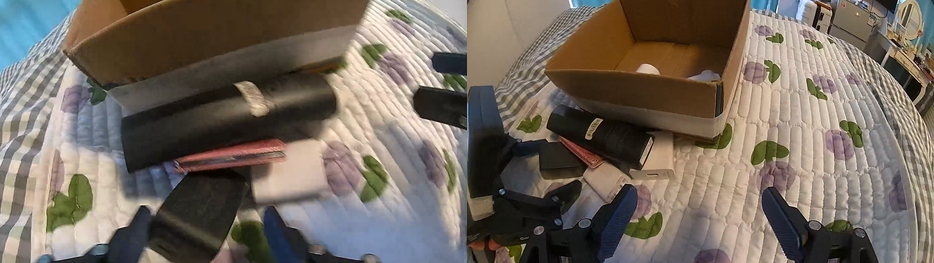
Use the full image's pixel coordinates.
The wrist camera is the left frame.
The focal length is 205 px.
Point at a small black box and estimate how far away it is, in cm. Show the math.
Location: (198, 214)
Edges: (167, 197), (229, 231)
Span in pixels = √((229 - 167)² + (231 - 197)²) = 71 px
Physical span ≈ 3.7 cm
Depth = focal length · physical span / span in pixels = 205 · 3.7 / 71 = 10.7 cm
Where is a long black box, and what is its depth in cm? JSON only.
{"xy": [228, 120], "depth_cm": 10.7}
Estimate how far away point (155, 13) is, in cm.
7.4
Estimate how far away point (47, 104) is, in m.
0.149
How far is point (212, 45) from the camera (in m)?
0.101
